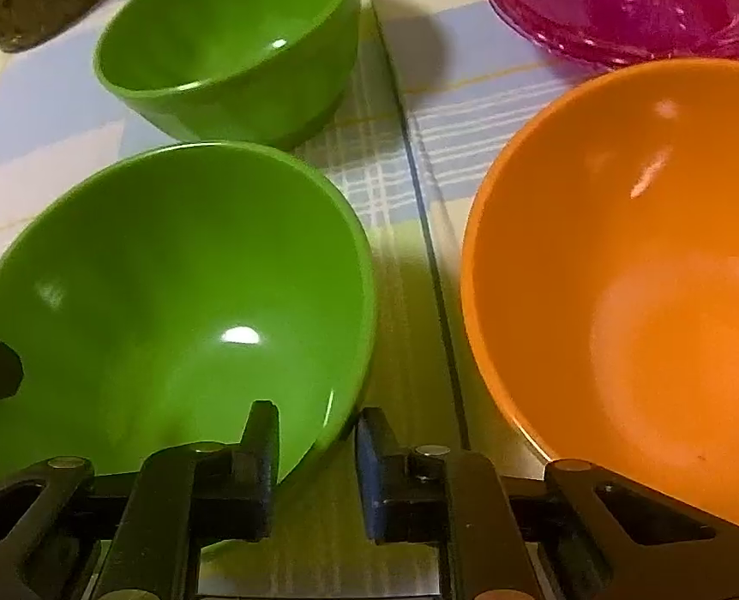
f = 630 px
Give me the direct distance from the orange bowl seen at (721, 292) to the spot at (469, 123).
A. 15.3 centimetres B. 9.8 centimetres
A

camera to the orange bowl seen at (721, 292) distance pls
A. 4.8 centimetres B. 10.1 centimetres C. 21.1 centimetres D. 44.4 centimetres
C

Where along the depth axis is the spot at (133, 328), counting from the camera?
A. 15.4 centimetres B. 21.7 centimetres
B

I'd like the distance from the camera to the spot at (578, 534).
A. 7.6 centimetres B. 3.5 centimetres
A

Can you tell how far the spot at (45, 327) is from the camera?
A. 46.1 centimetres B. 19.9 centimetres C. 70.2 centimetres D. 30.3 centimetres
B

How far away does the spot at (675, 87) sit from the point where this was shot?
A. 37.8 centimetres B. 9.6 centimetres C. 19.1 centimetres D. 4.9 centimetres
C

Distance of the spot at (506, 70) relative to the spot at (45, 327)?
A. 25.7 centimetres B. 3.0 centimetres C. 6.1 centimetres D. 12.5 centimetres
A

